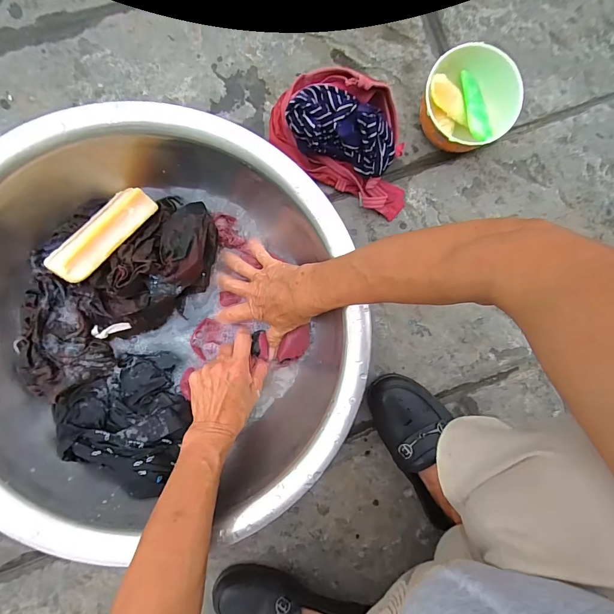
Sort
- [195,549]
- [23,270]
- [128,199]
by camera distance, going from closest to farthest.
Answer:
1. [195,549]
2. [128,199]
3. [23,270]

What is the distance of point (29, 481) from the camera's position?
362mm

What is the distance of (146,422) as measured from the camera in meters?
0.41

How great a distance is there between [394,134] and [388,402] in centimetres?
33.2

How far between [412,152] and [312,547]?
549mm

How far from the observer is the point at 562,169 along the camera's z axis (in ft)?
1.67

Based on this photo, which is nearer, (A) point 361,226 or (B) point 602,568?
(B) point 602,568

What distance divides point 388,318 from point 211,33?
425 mm

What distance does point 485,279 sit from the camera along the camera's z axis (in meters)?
0.22

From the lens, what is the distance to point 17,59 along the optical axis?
431 mm

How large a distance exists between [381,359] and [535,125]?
0.39m

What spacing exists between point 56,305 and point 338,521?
1.459 feet

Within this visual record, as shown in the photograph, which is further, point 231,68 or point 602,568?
point 231,68

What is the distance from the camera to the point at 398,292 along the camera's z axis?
0.906 feet

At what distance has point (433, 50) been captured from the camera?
483 mm

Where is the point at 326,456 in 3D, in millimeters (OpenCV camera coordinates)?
(20, 149, 365)

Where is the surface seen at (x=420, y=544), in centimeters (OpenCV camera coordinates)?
(15.4, 32.3, 49.5)

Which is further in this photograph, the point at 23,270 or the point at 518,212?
the point at 518,212

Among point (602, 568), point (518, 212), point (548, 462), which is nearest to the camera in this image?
point (602, 568)

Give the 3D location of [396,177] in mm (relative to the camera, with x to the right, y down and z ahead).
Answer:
(120, -173, 485)

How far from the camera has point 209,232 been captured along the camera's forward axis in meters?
0.40

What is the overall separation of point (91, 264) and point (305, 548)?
44.2 cm

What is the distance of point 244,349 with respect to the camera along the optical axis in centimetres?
41.6
